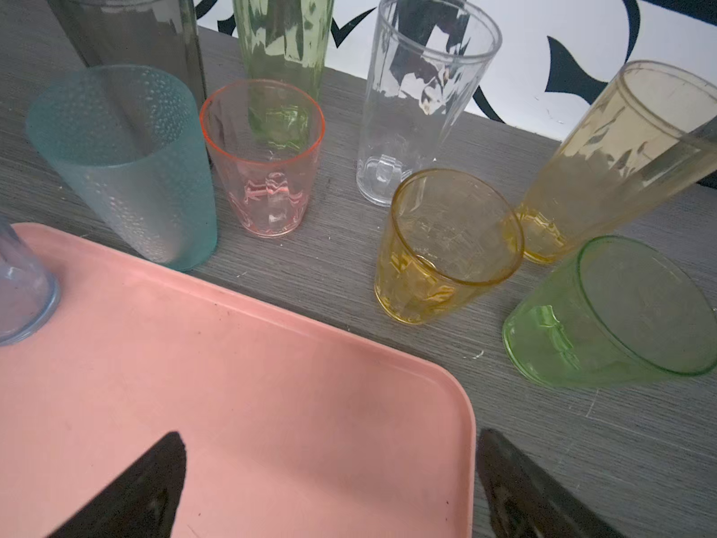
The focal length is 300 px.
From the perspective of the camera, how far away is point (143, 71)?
168mm

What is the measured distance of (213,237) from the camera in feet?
0.77

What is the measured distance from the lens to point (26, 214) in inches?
8.99

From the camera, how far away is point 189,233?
20.0cm

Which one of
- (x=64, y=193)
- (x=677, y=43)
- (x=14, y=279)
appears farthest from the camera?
(x=677, y=43)

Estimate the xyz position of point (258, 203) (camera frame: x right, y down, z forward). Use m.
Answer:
(-0.075, -0.045, 0.216)

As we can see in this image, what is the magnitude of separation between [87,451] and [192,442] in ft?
0.20

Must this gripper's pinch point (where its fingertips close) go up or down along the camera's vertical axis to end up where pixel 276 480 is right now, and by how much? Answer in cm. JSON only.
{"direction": "down", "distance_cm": 7.1}

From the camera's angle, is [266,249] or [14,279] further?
[266,249]

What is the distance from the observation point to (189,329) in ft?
0.69

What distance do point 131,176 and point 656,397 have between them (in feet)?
1.31

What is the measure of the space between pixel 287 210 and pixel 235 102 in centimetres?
8.2

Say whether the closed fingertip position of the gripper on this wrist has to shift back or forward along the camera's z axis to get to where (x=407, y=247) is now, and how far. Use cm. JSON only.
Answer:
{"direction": "forward", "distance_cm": 7.9}

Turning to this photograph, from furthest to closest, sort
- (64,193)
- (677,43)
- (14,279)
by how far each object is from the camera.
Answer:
(677,43) → (64,193) → (14,279)

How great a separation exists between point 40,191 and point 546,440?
0.45 meters

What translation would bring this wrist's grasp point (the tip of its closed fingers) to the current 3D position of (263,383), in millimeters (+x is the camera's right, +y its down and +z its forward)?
(-58, 24, 111)

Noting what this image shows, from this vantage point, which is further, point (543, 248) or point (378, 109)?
point (543, 248)

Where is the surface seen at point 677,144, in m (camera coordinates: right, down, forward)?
(0.185, -0.068, 0.194)

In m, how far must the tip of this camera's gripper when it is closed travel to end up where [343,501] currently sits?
0.12

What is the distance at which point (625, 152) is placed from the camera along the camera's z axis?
21.5 cm

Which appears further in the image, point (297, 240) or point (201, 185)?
point (297, 240)

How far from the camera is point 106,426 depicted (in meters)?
0.17

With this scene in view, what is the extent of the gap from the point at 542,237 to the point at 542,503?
0.855 ft

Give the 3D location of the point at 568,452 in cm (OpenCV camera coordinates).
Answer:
(15.0, 12.4, 23.0)

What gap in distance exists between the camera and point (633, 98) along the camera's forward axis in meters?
0.20

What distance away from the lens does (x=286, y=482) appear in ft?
0.60

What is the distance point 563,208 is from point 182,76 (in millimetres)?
307
